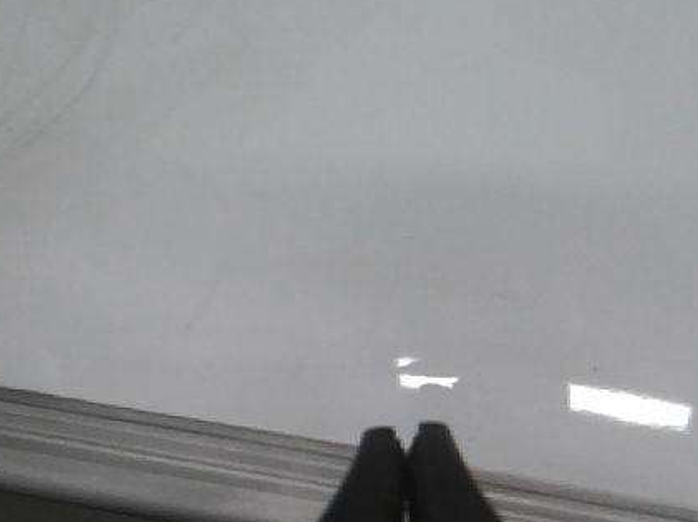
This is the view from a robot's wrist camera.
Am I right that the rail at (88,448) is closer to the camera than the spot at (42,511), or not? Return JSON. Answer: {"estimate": true}
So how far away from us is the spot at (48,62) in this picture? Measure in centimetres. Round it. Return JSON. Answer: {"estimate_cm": 18}
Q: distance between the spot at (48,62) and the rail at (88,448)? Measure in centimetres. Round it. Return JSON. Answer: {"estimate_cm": 8}
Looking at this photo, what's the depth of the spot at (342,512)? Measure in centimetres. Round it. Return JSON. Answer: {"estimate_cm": 9}
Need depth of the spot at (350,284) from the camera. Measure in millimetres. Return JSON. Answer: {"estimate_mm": 166}
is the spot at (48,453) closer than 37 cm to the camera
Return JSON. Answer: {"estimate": true}
